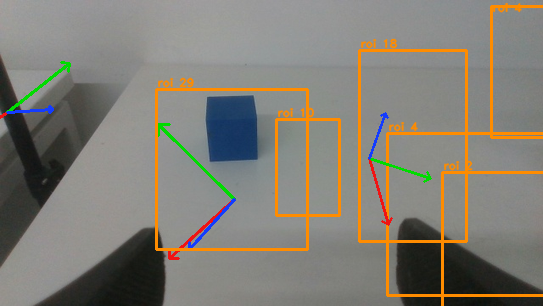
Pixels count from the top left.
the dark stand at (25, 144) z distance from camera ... 43.8 centimeters
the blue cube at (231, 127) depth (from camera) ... 37.9 centimeters
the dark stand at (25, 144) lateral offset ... Left: 28.2 centimeters
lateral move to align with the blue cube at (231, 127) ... Left: 4.3 centimeters
